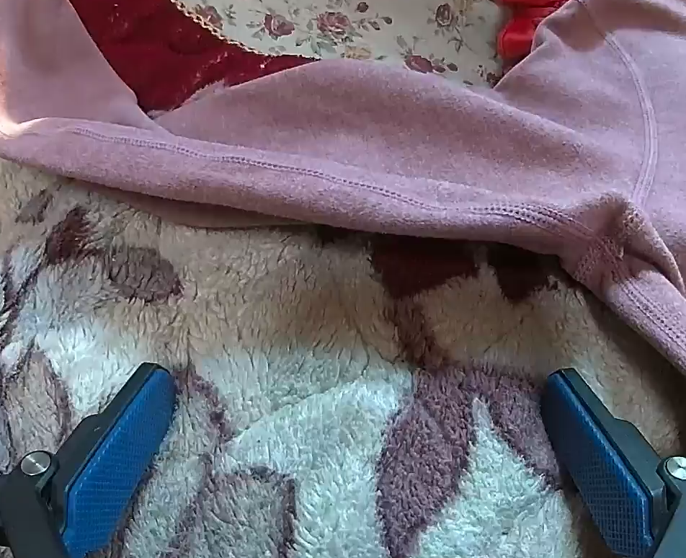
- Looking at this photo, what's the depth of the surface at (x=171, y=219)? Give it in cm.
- 14.1 cm.
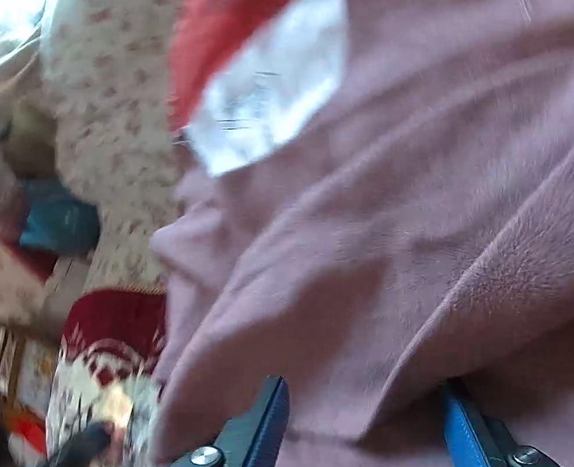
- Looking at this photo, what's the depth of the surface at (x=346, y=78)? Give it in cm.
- 15.3 cm.
